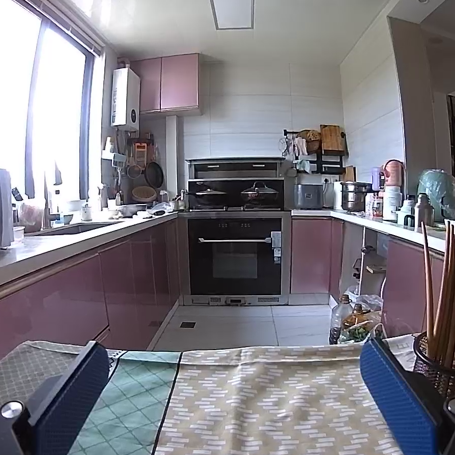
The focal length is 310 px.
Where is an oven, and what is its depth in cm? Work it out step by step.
Pixel: (238, 263)
Edges: (188, 257), (289, 257)
Span in pixels = 289 − 188 = 101 px
Physical span ≈ 82.1 cm
Distance = focal length × physical span ÷ span in pixels = 310 × 82.1 ÷ 101 = 252.0 cm
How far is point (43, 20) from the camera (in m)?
1.29
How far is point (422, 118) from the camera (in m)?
1.62
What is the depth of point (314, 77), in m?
2.73
